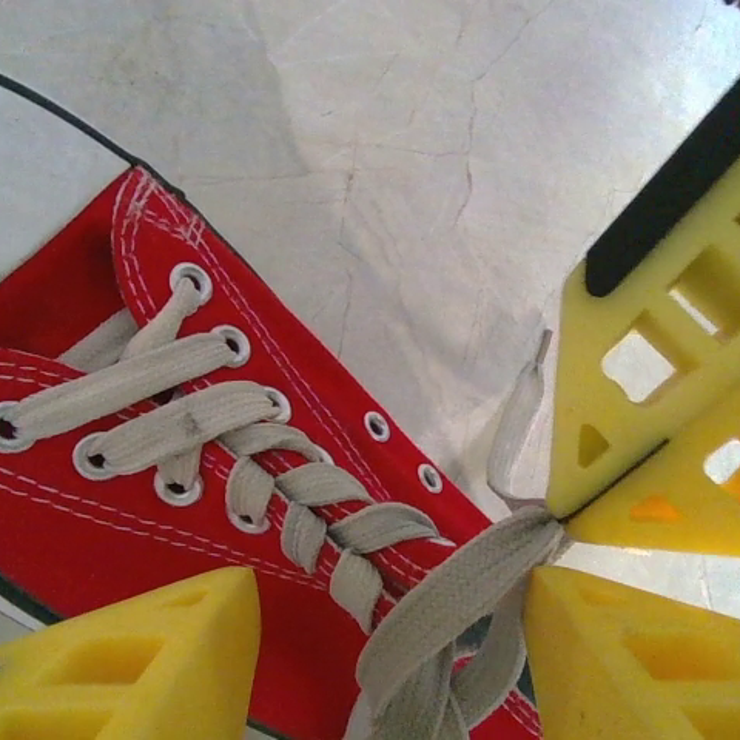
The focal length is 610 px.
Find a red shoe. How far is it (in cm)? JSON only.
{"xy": [11, 509], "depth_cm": 11.2}
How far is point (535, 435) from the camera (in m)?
0.226
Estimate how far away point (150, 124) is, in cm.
17.5
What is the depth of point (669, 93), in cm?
33.2
